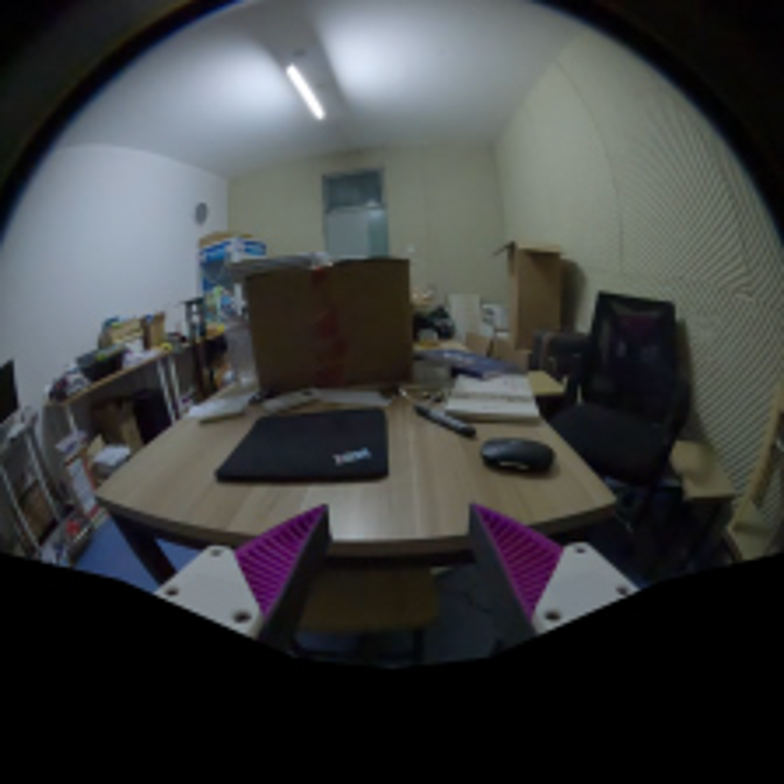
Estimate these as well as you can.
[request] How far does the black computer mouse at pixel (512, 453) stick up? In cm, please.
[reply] 2.8 cm
